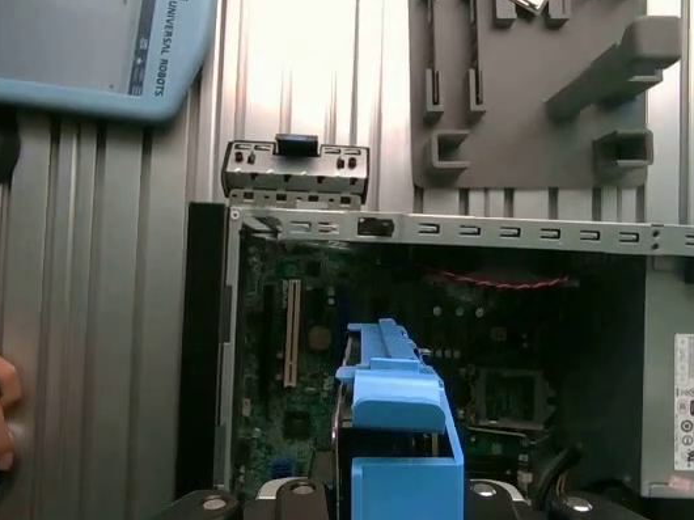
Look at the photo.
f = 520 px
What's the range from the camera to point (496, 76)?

449 millimetres.

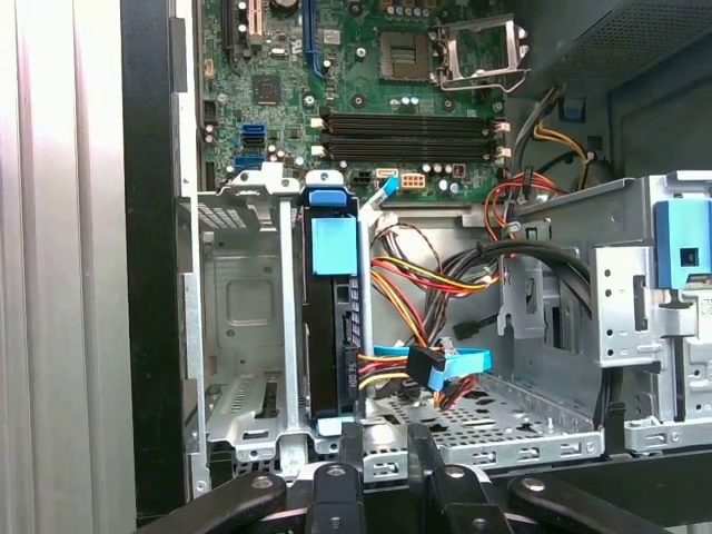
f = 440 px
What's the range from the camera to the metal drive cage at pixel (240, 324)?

343 millimetres.

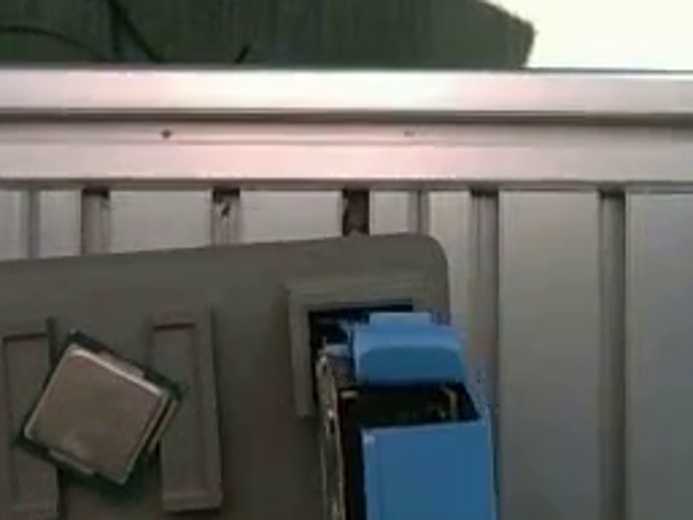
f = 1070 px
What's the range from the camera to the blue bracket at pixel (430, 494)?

169 millimetres.

